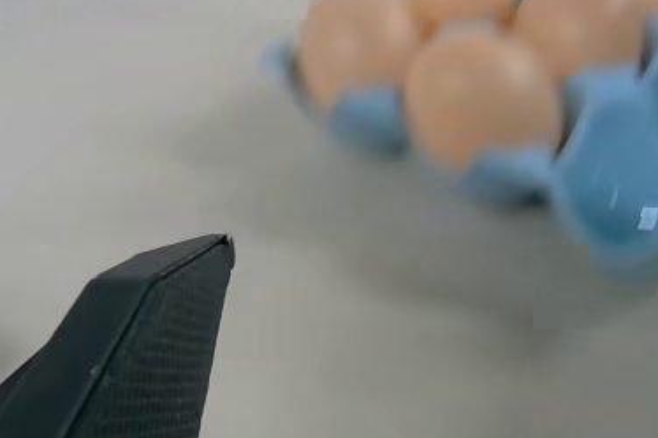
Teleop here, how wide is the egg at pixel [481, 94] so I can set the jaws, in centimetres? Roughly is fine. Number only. 4
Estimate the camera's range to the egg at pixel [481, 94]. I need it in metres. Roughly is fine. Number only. 0.17
